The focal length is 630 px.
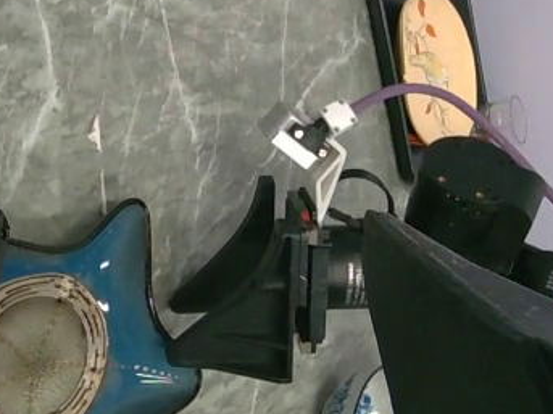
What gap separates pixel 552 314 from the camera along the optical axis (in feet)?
0.303

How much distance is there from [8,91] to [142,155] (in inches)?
4.42

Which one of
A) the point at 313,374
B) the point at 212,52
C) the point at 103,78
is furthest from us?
the point at 313,374

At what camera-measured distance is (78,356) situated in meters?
0.408

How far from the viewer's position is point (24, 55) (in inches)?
15.05

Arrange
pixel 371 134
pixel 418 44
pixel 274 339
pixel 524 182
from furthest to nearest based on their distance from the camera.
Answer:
pixel 418 44
pixel 371 134
pixel 274 339
pixel 524 182

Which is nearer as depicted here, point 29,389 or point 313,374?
point 29,389

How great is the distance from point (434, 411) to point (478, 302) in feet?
0.078

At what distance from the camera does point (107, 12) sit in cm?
43.1

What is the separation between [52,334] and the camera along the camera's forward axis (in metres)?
0.392

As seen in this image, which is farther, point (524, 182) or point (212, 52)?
point (212, 52)

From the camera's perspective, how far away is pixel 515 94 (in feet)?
2.924

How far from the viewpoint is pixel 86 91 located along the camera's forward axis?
41.8 centimetres

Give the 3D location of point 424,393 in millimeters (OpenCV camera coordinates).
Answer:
(24, 31, 112)

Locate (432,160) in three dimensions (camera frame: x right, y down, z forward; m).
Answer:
(0.091, -0.028, 0.383)

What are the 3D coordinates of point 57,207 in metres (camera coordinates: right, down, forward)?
(-0.143, 0.000, 0.401)

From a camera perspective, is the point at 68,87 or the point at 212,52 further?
the point at 212,52

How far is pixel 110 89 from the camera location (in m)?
0.434

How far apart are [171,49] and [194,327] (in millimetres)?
214

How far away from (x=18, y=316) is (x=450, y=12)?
25.96 inches

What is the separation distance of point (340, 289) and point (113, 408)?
6.59 inches

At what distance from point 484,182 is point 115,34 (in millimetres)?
265

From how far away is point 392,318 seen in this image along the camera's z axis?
0.129 metres
